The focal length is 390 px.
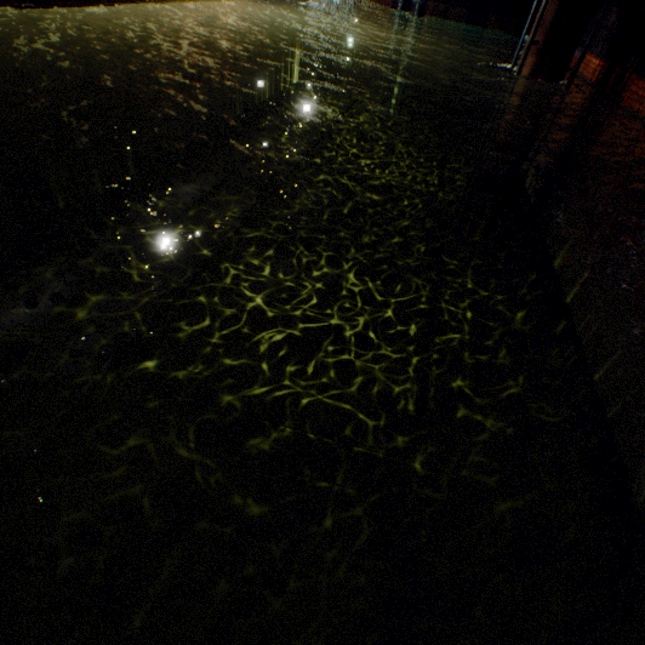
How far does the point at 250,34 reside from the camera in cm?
1279

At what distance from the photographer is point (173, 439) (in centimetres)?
557

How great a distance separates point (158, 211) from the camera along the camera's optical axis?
9.09m

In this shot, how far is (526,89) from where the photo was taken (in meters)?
8.31

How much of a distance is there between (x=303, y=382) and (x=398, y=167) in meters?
11.3

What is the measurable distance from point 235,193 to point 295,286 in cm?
393

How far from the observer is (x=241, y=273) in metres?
8.66

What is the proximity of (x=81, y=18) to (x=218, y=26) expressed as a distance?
202 inches

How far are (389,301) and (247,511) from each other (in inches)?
207

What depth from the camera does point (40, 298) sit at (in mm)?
6602

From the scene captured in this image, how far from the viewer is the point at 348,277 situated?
9037mm

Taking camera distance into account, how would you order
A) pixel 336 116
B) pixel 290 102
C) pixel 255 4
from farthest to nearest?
pixel 336 116
pixel 290 102
pixel 255 4

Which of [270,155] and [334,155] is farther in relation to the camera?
[334,155]

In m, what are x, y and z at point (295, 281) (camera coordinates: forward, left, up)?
(8.80, 0.60, 0.91)

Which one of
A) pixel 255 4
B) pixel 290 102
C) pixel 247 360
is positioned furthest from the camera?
pixel 290 102

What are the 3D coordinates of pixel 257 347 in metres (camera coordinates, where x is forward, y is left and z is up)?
(7.21, 1.18, -0.46)

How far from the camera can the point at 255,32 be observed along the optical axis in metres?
13.1

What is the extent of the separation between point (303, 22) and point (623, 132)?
15.2 m

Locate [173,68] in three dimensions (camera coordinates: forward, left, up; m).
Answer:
(9.59, 3.54, 6.08)

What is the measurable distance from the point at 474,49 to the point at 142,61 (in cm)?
1843

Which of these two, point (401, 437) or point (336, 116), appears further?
point (336, 116)

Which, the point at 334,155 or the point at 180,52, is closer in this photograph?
the point at 180,52

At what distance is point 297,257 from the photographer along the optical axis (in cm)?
928
